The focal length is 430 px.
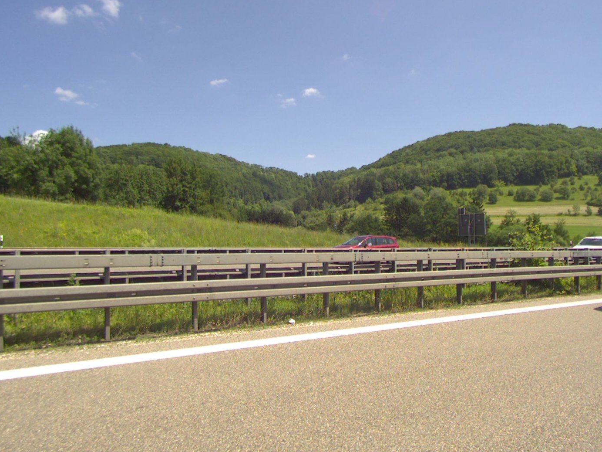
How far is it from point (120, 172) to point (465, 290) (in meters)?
54.1

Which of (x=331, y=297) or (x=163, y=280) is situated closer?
(x=163, y=280)

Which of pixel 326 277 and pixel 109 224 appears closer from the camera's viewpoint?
pixel 326 277

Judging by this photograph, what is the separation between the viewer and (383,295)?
30.8ft

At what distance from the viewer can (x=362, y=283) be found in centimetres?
845

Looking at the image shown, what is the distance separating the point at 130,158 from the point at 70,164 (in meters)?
11.3

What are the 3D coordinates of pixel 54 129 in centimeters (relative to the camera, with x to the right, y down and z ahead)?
(-3213, -1201, 5464)

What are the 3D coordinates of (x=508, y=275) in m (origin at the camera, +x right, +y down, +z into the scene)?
(5.21, 1.21, 11.00)

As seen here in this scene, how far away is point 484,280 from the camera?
12.2 meters

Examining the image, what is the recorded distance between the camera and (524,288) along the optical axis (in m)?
12.2

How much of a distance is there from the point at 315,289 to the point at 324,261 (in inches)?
30.8

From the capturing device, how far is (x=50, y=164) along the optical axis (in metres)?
48.7

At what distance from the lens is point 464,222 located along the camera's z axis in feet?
140

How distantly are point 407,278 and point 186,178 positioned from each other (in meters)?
57.7

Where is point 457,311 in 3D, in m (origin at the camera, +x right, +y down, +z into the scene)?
(2.99, 1.58, 8.31)

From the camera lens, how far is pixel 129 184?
5334 cm

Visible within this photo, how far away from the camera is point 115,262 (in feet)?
20.3

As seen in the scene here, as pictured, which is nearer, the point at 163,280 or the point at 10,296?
the point at 10,296

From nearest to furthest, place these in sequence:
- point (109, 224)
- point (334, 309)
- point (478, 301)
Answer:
1. point (334, 309)
2. point (478, 301)
3. point (109, 224)

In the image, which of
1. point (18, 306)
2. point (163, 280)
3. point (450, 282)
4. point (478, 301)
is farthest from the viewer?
point (450, 282)

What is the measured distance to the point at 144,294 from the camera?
20.5 feet

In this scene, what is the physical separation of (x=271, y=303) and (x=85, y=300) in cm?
336

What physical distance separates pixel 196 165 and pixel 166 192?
5919mm
